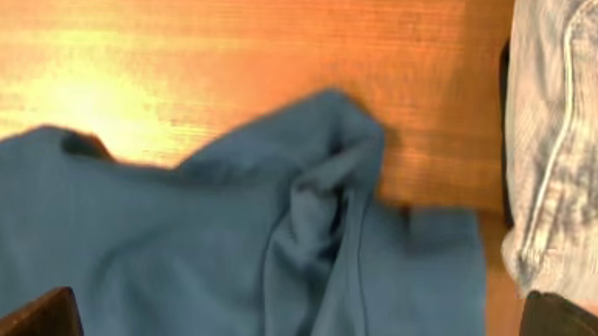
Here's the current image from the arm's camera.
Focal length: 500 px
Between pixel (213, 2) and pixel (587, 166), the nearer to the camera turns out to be pixel (587, 166).
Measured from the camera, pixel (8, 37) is 0.390 metres away.
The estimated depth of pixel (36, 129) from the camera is 0.376 metres.
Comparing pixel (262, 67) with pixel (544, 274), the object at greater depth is pixel (262, 67).
